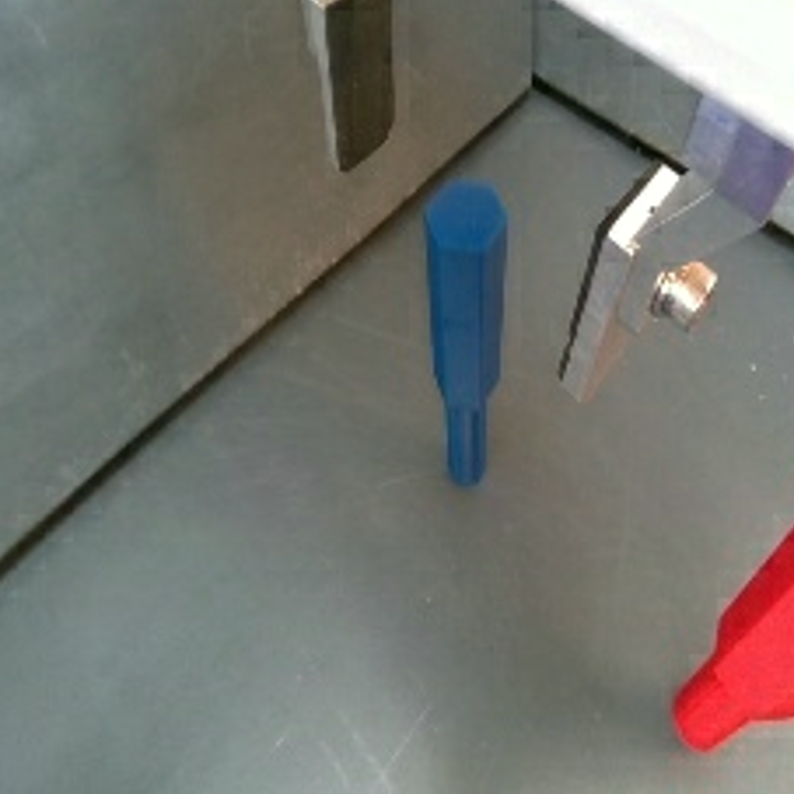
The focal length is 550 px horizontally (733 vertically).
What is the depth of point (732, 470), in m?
0.22
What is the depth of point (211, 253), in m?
0.24
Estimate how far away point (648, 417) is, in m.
0.23
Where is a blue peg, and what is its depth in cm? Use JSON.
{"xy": [466, 222], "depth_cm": 14.5}
